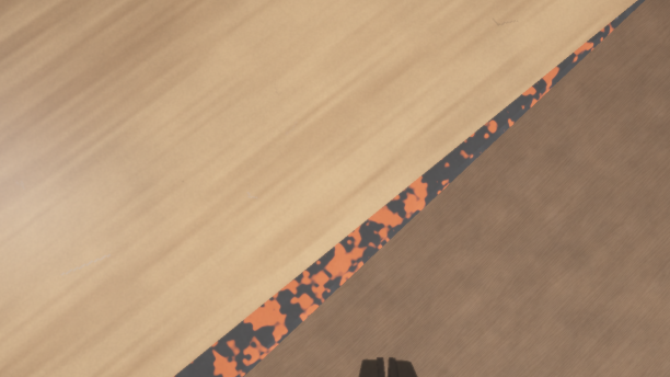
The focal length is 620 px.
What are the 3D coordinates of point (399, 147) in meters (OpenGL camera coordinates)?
(0.021, 0.013, -0.205)

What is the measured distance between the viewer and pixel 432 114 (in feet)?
0.680

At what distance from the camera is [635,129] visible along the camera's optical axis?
102.7 cm

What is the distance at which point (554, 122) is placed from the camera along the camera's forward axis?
1019mm

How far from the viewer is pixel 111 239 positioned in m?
0.193

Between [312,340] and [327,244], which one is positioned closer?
[327,244]

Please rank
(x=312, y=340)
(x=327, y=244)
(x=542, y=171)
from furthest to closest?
(x=542, y=171) → (x=312, y=340) → (x=327, y=244)

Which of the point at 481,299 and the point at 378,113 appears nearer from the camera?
the point at 378,113

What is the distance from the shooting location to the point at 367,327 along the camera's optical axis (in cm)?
94.4

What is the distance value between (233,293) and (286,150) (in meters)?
0.048

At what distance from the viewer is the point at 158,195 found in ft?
0.644

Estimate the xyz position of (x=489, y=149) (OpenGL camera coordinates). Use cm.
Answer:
(25.0, 6.3, -100.4)

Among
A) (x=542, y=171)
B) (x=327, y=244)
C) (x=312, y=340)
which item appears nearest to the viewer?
(x=327, y=244)

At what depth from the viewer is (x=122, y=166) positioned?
0.197m

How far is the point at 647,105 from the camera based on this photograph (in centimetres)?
103.6

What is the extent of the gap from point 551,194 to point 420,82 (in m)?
0.853

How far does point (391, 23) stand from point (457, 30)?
0.075 feet

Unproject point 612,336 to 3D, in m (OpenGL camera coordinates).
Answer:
(0.432, -0.231, -0.967)

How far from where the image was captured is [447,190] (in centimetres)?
98.8

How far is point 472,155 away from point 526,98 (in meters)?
0.028

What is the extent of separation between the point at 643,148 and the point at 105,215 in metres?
1.013

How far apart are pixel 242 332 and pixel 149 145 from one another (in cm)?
6.6
